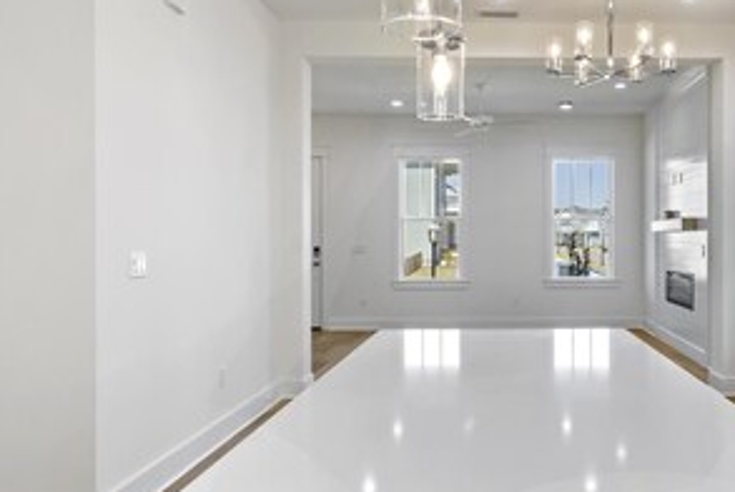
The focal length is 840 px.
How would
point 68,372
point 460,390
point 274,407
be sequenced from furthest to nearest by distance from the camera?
point 274,407
point 68,372
point 460,390

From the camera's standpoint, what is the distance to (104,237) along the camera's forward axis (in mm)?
3683

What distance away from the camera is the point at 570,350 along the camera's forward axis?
2.51 m

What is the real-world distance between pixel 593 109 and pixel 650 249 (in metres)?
1.88

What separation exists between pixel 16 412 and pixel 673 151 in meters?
7.00

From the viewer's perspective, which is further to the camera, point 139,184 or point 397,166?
point 397,166

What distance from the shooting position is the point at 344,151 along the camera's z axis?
1071 centimetres

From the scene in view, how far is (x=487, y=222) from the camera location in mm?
10603

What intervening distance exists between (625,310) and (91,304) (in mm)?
8155

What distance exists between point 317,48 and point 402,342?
159 inches

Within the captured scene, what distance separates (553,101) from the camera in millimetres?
9285

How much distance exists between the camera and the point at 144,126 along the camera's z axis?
4095mm

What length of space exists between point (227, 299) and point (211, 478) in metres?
4.09

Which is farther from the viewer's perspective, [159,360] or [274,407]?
[274,407]

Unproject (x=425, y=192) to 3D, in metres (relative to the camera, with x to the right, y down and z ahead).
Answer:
(0.77, -0.68, 10.74)

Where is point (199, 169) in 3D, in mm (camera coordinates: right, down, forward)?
(-876, -408, 4817)

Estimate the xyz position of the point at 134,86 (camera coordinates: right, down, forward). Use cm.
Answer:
(-99, -70, 399)

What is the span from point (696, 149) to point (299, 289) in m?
4.03

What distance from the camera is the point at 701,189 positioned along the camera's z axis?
7584 mm

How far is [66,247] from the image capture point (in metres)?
3.62

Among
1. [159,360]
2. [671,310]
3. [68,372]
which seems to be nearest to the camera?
[68,372]

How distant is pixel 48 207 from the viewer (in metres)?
3.63

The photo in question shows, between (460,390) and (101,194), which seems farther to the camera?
(101,194)
